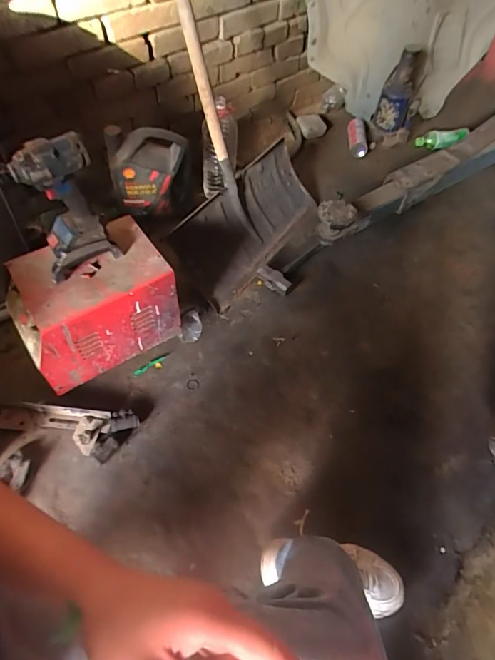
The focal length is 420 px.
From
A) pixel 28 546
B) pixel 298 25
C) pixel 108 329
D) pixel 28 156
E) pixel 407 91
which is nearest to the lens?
pixel 28 546

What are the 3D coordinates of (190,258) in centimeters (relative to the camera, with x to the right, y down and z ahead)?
(-15.8, -19.5, 116.1)

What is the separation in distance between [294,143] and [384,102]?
37.5 cm

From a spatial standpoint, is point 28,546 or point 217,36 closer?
point 28,546

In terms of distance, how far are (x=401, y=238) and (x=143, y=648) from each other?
1.315 metres

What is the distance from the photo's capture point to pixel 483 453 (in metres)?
0.971

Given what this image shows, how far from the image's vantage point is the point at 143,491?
922 millimetres

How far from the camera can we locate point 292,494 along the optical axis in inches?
36.74

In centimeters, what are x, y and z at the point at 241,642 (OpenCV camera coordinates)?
(-0.3, 17.3, 22.8)

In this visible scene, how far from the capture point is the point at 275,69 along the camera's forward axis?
58.88 inches

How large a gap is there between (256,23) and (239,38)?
3.32 inches

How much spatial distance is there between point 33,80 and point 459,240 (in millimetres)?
1232

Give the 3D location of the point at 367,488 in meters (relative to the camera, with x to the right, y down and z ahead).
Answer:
(0.267, 0.352, 0.925)

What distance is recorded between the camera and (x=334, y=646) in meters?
0.388

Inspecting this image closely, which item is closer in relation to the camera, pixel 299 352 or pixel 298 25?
pixel 299 352

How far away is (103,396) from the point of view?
1006 mm

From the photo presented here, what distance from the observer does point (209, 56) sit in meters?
1.163

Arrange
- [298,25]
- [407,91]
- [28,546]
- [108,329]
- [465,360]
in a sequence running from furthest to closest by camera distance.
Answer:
1. [407,91]
2. [298,25]
3. [465,360]
4. [108,329]
5. [28,546]

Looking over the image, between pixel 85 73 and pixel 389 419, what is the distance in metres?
1.144

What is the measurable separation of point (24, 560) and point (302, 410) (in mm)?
803

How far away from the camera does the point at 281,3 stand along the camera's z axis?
1.297 meters

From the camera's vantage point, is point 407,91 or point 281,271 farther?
point 407,91

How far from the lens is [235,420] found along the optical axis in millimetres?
1005
